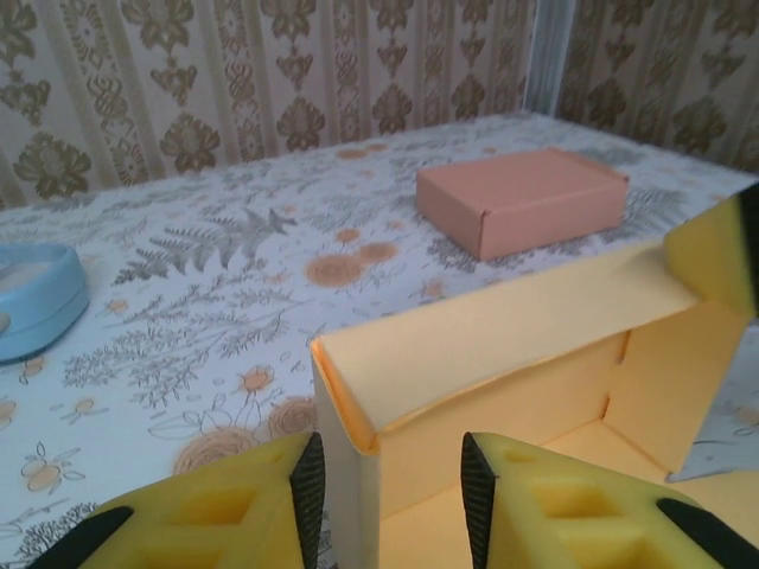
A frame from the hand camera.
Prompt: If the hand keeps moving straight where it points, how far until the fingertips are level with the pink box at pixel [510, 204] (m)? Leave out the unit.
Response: 0.275

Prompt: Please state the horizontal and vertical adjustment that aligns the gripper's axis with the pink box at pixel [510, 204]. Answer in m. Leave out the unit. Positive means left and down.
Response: -0.094, 0.026

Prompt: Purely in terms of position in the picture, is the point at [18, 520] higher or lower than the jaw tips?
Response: lower

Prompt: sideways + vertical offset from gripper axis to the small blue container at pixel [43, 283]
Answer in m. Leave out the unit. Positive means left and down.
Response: 0.201, 0.044

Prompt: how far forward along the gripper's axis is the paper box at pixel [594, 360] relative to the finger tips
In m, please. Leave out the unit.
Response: 0.102

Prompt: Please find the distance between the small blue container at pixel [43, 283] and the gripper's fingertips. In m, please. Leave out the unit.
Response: 0.266

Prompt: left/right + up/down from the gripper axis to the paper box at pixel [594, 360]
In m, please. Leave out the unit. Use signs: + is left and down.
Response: -0.092, 0.049

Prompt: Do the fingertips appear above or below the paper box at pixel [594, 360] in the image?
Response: below

